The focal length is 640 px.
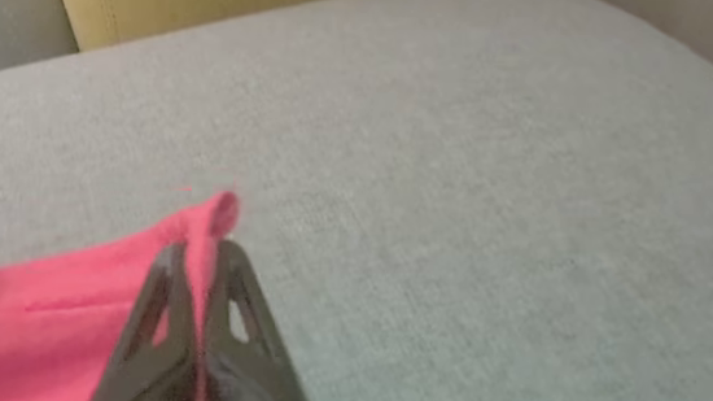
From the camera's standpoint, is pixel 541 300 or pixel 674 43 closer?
pixel 541 300

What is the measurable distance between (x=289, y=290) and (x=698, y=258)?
0.439ft

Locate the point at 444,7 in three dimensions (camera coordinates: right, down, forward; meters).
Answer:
(0.043, -0.101, 0.357)

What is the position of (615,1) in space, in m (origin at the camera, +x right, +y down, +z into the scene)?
(0.156, -0.124, 0.449)

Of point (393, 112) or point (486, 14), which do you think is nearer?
point (393, 112)

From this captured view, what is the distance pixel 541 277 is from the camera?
221 millimetres

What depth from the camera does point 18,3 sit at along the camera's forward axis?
428 mm

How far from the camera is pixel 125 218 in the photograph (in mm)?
214

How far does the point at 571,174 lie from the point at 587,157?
0.044ft

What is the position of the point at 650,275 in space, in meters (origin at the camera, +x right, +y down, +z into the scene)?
(0.090, 0.024, 0.229)

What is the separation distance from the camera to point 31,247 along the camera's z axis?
0.199 m

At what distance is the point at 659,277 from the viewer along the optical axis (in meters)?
0.229

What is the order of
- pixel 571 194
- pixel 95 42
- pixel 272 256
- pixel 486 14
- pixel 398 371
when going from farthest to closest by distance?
pixel 95 42 → pixel 486 14 → pixel 571 194 → pixel 272 256 → pixel 398 371

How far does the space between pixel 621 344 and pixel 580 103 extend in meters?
0.120

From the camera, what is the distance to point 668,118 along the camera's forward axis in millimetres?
295

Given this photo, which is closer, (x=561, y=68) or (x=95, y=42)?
(x=561, y=68)

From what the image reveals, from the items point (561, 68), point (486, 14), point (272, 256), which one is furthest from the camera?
point (486, 14)

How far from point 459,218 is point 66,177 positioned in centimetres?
14.4

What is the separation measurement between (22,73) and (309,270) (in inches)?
7.65

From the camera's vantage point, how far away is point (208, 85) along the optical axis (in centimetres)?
28.2

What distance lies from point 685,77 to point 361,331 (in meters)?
0.214

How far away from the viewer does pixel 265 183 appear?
0.234 m

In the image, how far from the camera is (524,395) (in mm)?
192
